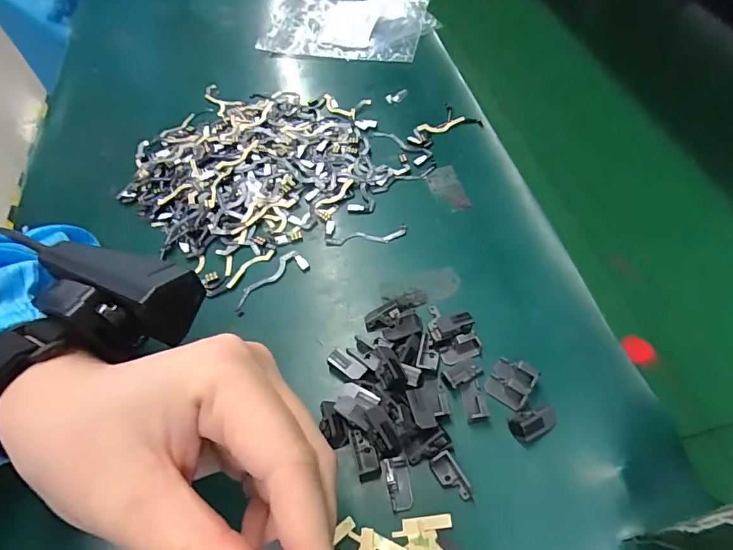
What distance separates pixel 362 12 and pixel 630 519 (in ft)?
1.540

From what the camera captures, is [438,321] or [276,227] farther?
[276,227]

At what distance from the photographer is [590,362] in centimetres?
23.5

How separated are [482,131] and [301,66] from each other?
0.189 meters

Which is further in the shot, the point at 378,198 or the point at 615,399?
the point at 378,198

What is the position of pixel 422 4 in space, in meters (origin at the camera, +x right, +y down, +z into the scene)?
(0.055, -0.264, 0.447)

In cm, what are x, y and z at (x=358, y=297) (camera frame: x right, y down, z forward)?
(-0.5, 1.3, 27.1)

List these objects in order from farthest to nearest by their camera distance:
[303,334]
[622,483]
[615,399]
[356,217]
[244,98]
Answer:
[244,98]
[356,217]
[303,334]
[615,399]
[622,483]

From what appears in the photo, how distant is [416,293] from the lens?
27.0cm

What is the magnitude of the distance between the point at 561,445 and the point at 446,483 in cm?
5.9

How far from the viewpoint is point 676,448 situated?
0.206 meters

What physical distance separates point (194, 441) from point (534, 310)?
187 mm

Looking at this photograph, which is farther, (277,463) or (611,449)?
(611,449)

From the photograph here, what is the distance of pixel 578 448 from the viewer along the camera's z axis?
0.694 feet

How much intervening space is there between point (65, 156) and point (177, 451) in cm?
34.6

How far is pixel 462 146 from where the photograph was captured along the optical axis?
0.344m

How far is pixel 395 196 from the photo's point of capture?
319 millimetres

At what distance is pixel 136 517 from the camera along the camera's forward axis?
13.1 centimetres

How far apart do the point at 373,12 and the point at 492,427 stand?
1.357 feet

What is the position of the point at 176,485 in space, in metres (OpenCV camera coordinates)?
(-0.056, 0.063, 0.135)

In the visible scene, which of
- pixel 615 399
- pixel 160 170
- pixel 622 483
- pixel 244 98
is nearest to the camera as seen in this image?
pixel 622 483

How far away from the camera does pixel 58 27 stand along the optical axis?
0.824 meters

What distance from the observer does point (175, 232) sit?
0.315m
